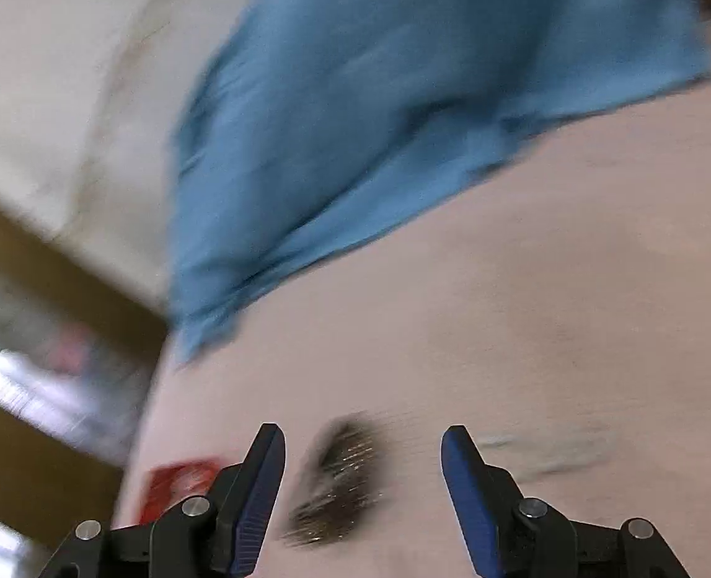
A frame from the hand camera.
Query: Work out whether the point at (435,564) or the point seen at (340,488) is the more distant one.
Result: The point seen at (340,488)
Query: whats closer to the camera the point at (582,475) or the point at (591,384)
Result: The point at (582,475)
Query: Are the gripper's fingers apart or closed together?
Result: The gripper's fingers are apart, with a gap between them.
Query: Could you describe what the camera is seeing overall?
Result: Two dark gripper fingers with blue inner faces reach over a pale pinkish-beige surface. A blue cloth lies across the top, while a blurry dark brown item, a red item and a faint pale greenish item are nearer the gripper. The background on the left has a whitish area, brown bands and some bright reflections or light.
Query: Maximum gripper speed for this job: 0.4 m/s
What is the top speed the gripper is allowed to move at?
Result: 0.4 m/s
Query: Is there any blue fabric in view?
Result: Yes, a piece of blue fabric is in view.
